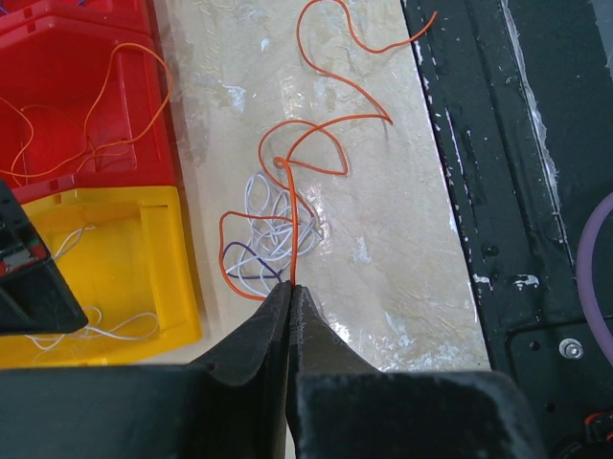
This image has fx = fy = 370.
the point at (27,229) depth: 167 mm
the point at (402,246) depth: 272 mm
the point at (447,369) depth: 264 mm
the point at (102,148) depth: 325 mm
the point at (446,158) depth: 264 mm
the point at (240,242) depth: 301 mm
